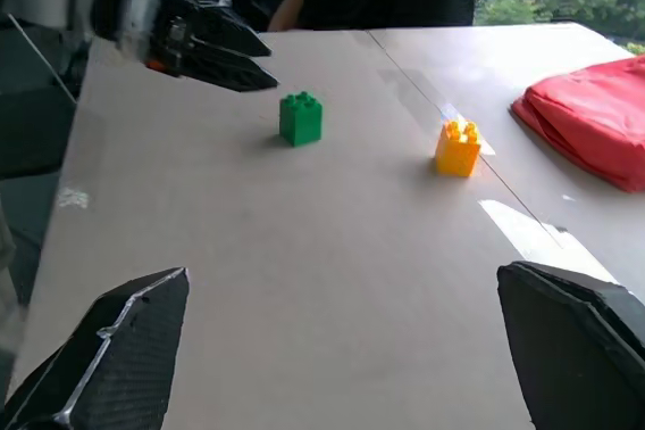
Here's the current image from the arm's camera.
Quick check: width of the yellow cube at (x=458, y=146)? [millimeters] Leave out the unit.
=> 37
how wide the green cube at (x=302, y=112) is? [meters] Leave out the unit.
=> 0.041
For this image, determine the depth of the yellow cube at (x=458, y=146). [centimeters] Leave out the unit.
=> 39.1
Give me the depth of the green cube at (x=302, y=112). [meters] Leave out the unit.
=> 0.417
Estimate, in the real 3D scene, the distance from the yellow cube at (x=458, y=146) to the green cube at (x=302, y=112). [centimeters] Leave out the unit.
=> 14.4
